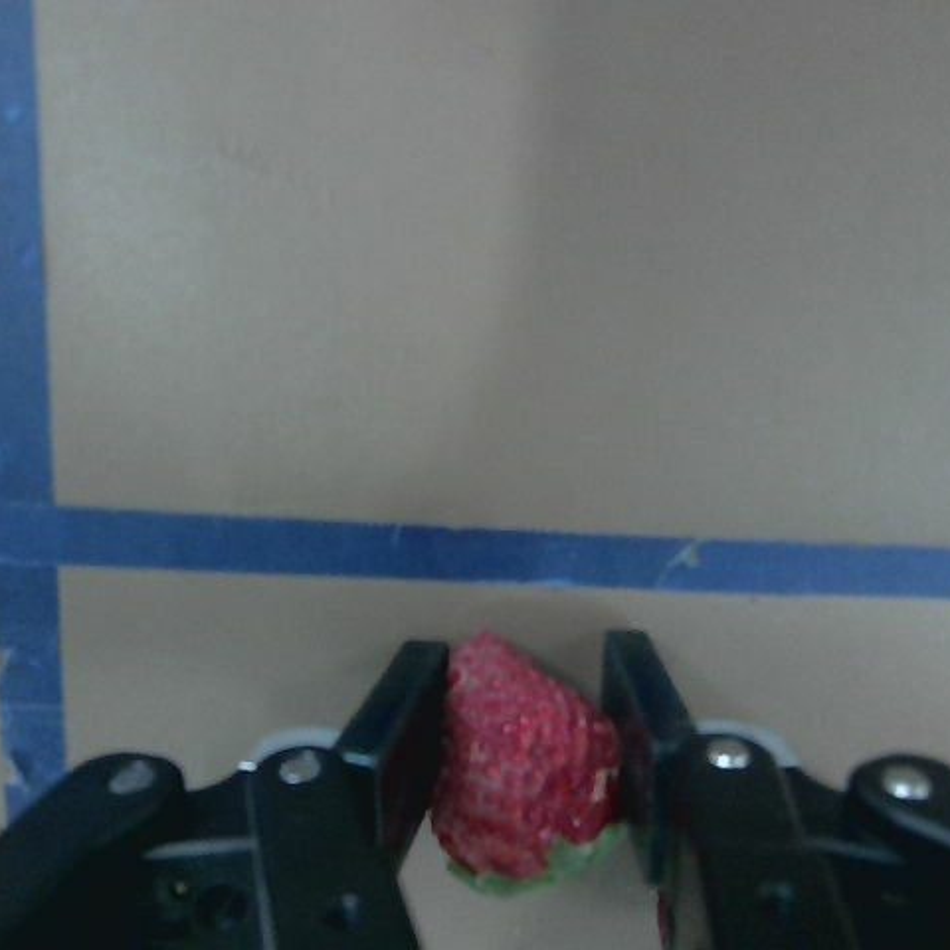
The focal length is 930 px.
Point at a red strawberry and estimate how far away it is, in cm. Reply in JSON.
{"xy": [527, 782], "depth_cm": 12.7}
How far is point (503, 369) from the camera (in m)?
0.13
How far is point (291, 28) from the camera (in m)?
0.11
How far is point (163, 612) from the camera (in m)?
0.14
